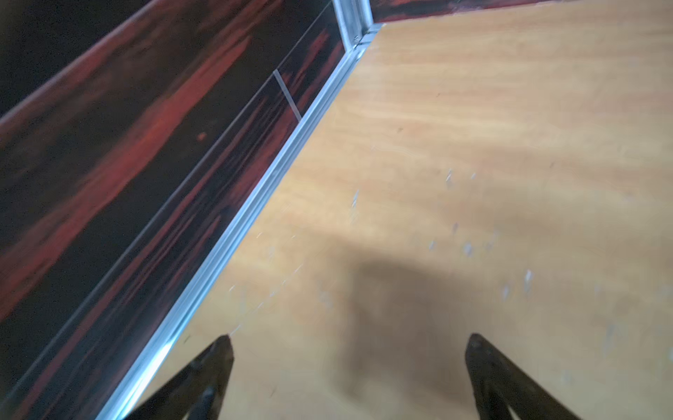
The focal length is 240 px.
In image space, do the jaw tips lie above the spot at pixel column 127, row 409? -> yes
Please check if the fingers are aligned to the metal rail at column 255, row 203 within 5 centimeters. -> no
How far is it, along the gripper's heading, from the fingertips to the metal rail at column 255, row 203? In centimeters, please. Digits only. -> 19.2
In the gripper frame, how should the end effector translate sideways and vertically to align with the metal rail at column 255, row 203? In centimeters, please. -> left 10.5; down 2.9
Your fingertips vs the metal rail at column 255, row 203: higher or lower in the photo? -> lower
